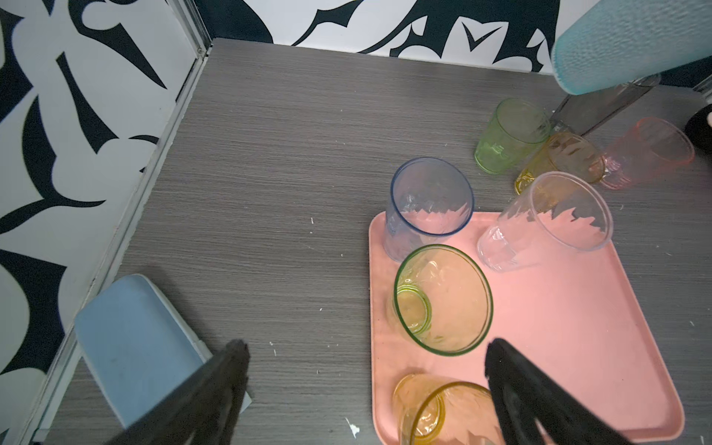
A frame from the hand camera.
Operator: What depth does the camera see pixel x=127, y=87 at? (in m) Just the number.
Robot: 0.402
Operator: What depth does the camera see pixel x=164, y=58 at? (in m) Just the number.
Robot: 0.470
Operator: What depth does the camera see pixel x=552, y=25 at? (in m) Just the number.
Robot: 0.515
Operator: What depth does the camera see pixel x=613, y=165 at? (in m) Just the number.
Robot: 0.418
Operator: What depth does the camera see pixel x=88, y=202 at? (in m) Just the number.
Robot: 0.353
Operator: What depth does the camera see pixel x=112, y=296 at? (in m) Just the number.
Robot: 0.278
